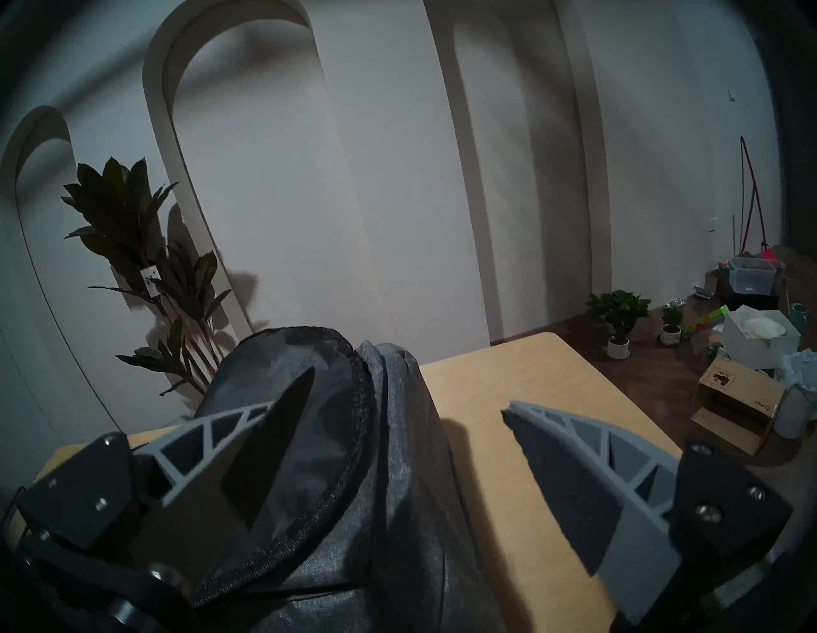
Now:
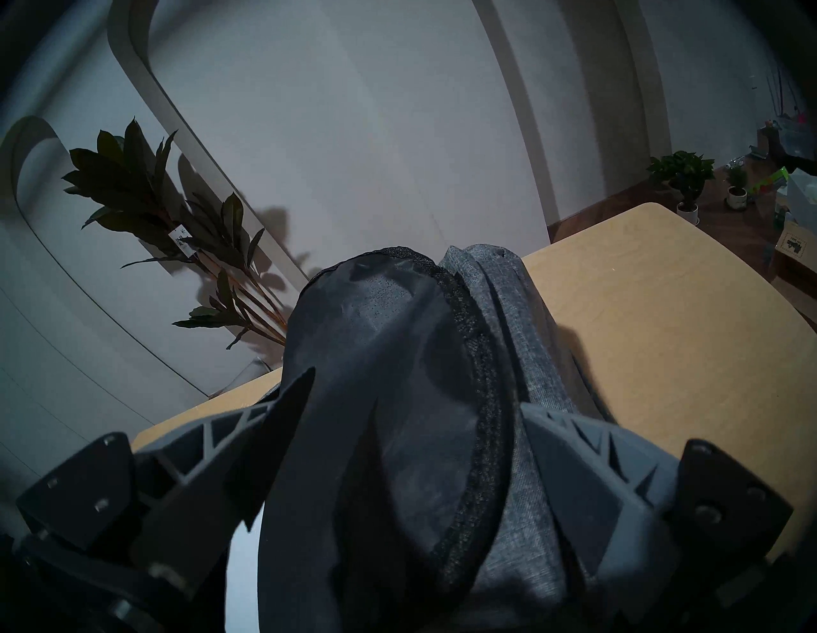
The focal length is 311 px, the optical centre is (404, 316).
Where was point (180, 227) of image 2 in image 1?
[153, 268]
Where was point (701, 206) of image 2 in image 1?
[633, 341]
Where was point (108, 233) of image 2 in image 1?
[87, 251]
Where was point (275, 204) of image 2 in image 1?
[249, 271]
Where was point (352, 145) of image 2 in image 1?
[332, 237]
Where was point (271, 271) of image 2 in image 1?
[226, 330]
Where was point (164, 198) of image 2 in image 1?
[147, 237]
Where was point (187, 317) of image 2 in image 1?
[131, 353]
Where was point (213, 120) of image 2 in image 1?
[214, 182]
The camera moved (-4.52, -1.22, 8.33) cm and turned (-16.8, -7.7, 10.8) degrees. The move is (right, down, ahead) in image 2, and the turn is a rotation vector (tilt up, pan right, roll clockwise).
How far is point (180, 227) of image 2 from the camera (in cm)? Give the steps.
In image 1: (153, 268)
Lens distortion: too large to triangulate
Estimated depth ≈ 119.1 cm
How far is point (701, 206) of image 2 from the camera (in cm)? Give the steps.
In image 1: (633, 341)
Lens distortion: too large to triangulate
Estimated depth ≈ 123.7 cm
